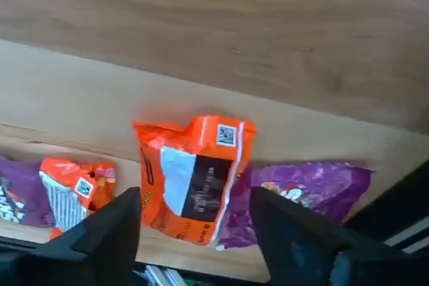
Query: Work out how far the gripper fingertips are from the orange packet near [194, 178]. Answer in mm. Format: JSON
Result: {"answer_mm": 9}
